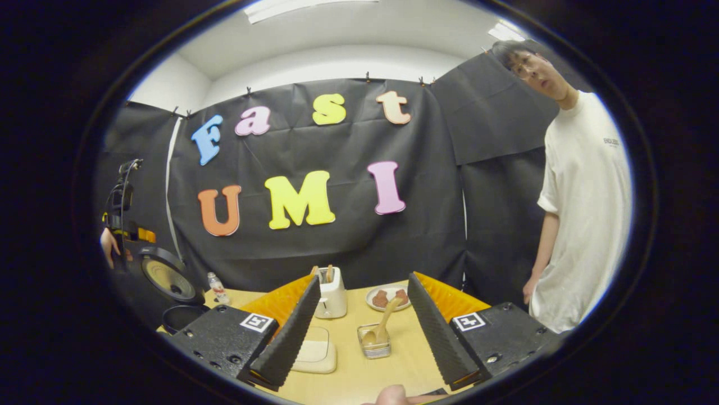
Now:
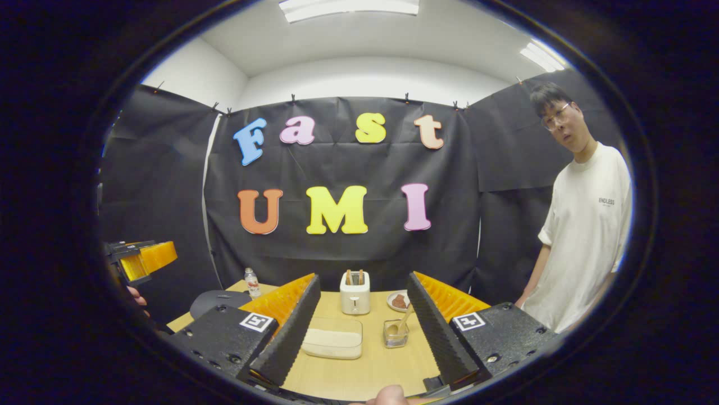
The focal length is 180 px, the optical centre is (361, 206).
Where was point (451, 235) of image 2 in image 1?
[432, 217]
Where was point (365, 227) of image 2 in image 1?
[332, 215]
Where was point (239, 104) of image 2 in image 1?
[200, 107]
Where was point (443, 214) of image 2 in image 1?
[419, 193]
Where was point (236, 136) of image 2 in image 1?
[194, 136]
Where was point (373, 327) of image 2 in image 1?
[350, 333]
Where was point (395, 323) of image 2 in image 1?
[372, 329]
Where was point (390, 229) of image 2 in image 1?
[359, 215]
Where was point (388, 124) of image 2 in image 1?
[348, 104]
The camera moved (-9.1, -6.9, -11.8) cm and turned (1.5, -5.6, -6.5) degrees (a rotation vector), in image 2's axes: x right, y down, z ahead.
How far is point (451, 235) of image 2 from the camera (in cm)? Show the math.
Same point in image 1: (432, 217)
Lens distortion: too large to triangulate
Estimated depth: about 102.3 cm
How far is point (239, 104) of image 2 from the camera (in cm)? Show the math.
Same point in image 1: (200, 107)
Lens distortion: too large to triangulate
Estimated depth: about 87.9 cm
